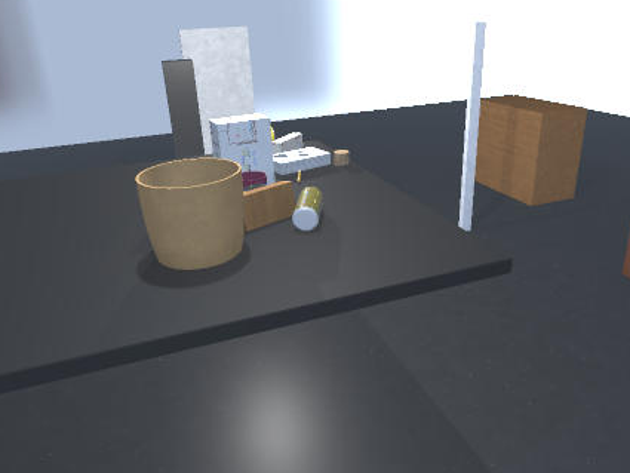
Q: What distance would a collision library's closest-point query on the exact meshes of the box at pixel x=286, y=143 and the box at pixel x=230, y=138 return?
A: ~7.7 inches
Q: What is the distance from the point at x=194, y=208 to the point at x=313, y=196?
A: ~12.0 inches
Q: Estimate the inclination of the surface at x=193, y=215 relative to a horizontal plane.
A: ~88 deg
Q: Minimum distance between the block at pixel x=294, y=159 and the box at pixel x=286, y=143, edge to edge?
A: ~2.4 inches
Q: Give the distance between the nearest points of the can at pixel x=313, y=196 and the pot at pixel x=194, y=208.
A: ~4.0 inches
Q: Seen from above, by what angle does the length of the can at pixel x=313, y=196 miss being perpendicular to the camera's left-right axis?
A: ~6 deg
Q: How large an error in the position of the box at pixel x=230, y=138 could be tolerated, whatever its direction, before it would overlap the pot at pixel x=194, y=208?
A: ~9.2 inches
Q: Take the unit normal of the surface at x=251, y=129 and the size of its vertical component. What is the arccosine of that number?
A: ~90 deg
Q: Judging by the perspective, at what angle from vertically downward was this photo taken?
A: ~66 deg
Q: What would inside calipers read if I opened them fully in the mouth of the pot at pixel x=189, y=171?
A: ~7.0 inches
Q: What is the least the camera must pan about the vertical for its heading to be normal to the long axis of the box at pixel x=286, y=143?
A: ~63 deg
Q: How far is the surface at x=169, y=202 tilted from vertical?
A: ~1 deg
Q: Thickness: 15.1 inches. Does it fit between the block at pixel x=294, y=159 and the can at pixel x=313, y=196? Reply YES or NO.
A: NO
